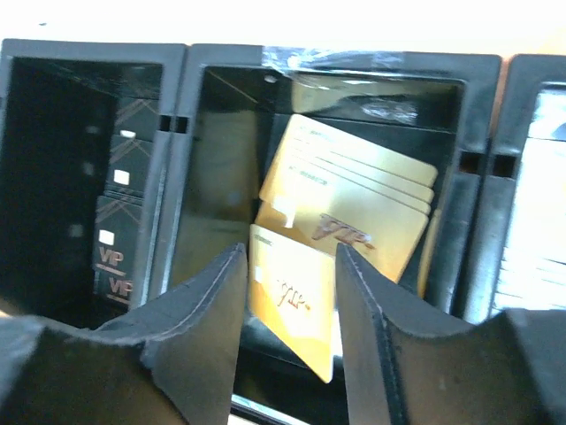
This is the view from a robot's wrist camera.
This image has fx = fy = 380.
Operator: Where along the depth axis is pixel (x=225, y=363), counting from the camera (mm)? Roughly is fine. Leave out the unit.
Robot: 116
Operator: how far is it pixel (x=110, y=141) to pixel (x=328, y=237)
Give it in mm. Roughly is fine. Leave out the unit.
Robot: 169
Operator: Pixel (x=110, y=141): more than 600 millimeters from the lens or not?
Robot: No
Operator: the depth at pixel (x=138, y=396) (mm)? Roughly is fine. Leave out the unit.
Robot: 58
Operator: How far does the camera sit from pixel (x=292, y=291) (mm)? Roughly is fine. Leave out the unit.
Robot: 215
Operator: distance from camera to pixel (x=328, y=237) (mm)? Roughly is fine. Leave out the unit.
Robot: 211
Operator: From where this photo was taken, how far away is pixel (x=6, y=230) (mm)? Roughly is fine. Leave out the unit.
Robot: 217
